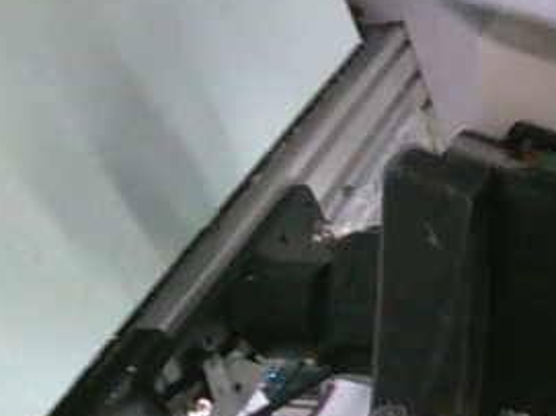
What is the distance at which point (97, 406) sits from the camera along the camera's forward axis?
49.5 cm

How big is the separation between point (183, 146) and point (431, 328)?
0.394 m

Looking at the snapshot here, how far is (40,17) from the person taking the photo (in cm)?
49.3

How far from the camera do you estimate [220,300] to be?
22.21 inches

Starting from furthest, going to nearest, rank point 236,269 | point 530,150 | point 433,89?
1. point 433,89
2. point 236,269
3. point 530,150

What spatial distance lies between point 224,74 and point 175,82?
1.85 inches

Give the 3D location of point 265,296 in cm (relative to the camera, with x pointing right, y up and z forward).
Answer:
(-0.6, -5.5, 55.8)

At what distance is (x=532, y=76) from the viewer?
0.177 meters

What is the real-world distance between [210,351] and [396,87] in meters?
0.322

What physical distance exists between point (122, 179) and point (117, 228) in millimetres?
28

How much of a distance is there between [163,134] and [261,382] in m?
0.169

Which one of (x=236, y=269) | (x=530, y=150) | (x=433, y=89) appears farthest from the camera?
(x=433, y=89)

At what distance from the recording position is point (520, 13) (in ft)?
0.488

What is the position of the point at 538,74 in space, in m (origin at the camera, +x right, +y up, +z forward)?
(0.052, 0.027, 0.175)

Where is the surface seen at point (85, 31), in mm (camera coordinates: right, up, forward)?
(-98, 92, 516)

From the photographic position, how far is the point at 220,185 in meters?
0.594

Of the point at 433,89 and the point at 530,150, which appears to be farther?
the point at 433,89

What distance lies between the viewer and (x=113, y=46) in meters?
0.530

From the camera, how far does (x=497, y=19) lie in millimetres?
154

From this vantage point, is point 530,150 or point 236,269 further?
point 236,269

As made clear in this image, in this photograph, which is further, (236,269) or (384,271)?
(236,269)

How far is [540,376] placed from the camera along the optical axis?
0.673ft

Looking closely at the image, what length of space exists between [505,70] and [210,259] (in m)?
0.400
